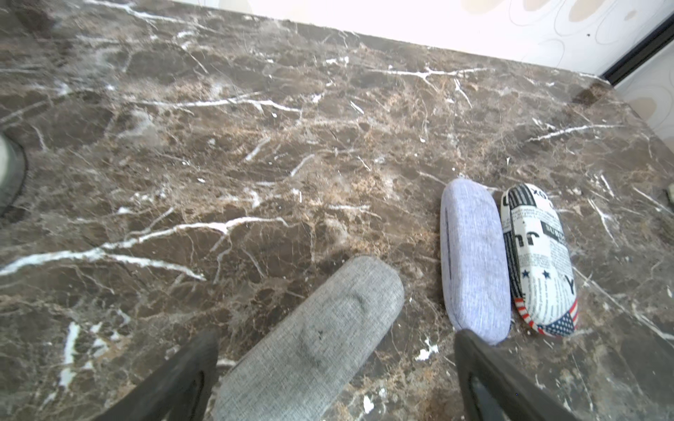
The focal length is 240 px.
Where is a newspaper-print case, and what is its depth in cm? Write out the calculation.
Position in the image: (535, 255)
Edges: (525, 183), (550, 335)
Span in the image = sqrt((550 - 525)^2 + (335 - 183)^2) = 154 px
Actual span ≈ 15.6 cm
Distance from the camera = focal length * actual span / span in the image = 240 * 15.6 / 154 = 24.3 cm
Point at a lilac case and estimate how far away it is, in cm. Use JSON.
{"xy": [472, 255], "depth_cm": 22.0}
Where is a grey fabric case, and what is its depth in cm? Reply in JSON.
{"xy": [318, 338], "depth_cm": 17.3}
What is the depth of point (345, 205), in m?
0.265
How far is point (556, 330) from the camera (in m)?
0.216
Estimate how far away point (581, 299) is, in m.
0.267
